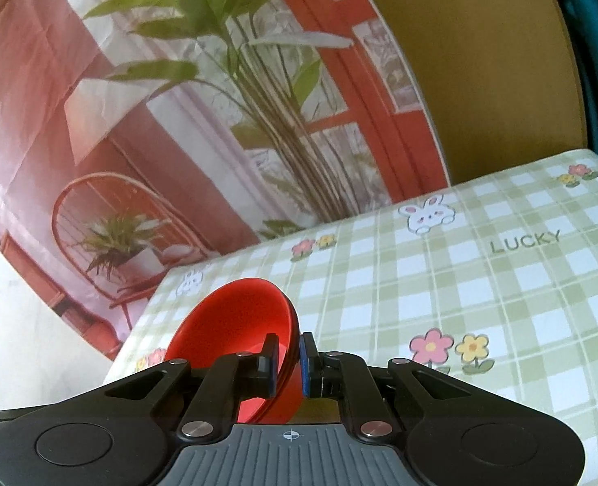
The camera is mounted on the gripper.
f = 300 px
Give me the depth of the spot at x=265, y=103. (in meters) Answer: 0.445
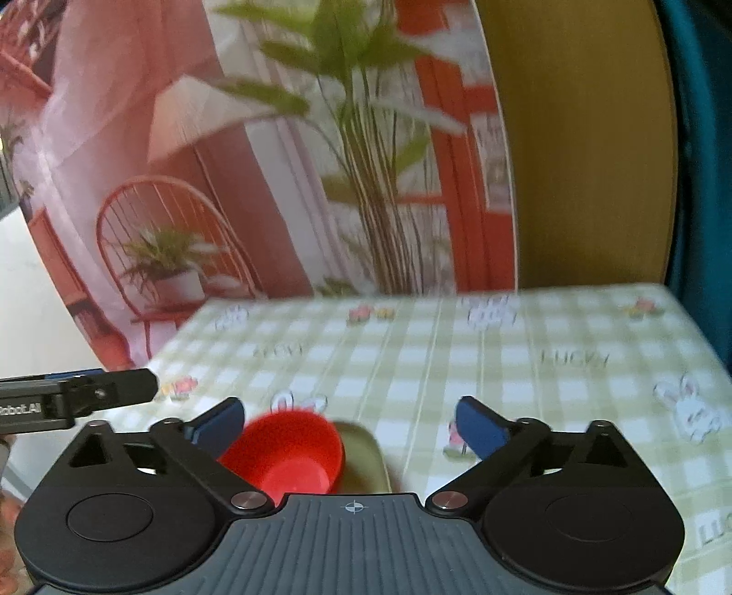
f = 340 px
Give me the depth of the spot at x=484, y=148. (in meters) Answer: 0.430
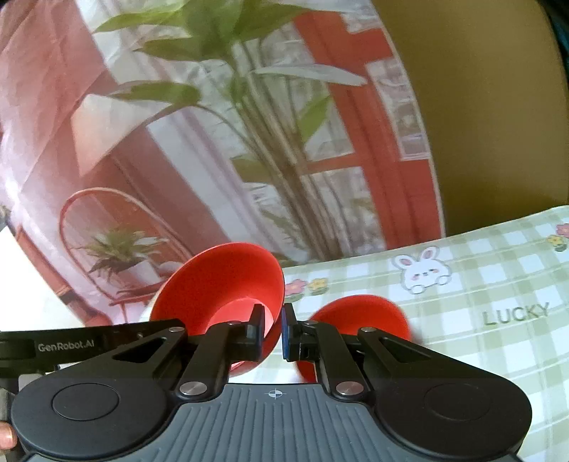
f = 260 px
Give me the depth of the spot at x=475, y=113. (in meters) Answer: 0.281
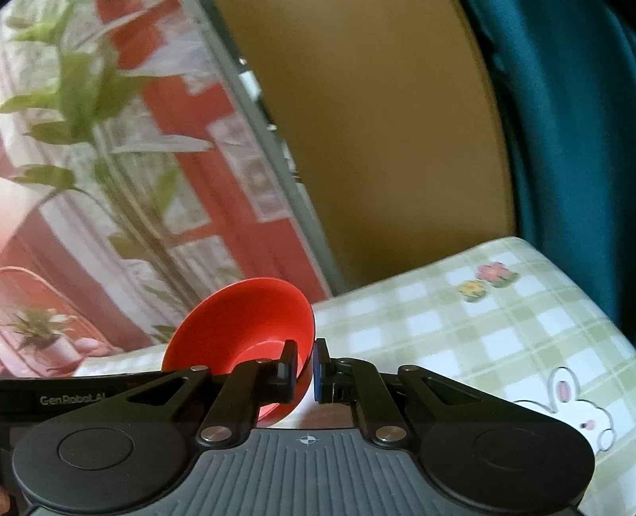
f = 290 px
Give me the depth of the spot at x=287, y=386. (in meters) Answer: 0.095
